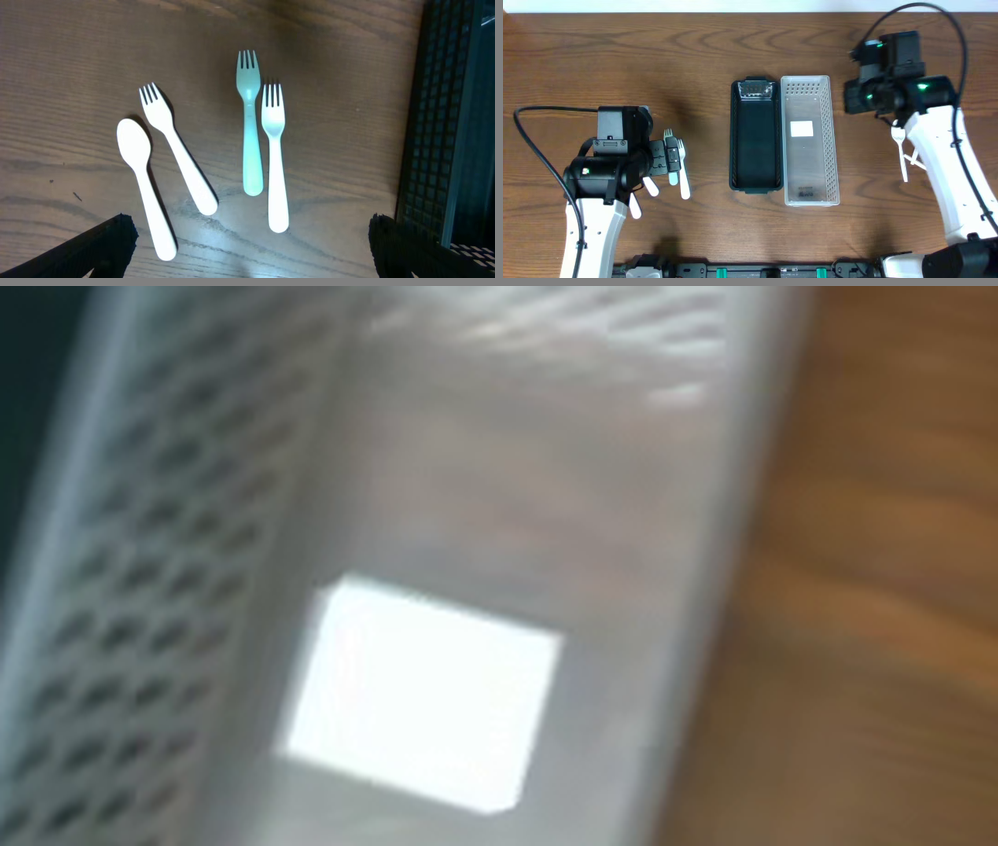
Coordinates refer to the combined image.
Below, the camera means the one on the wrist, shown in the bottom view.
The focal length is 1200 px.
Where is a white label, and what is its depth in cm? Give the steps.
Pixel: (425, 693)
Opposite edges: (303, 662), (537, 728)
Size in the image = sqrt((537 - 303)^2 + (728 - 662)^2) = 243 px
True size ≈ 6.2 cm
Distance = focal length * true size / size in the image = 1200 * 6.2 / 243 = 30.6 cm
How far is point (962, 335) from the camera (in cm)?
29.5
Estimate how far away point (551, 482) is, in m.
0.30
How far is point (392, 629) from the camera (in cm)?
30.2
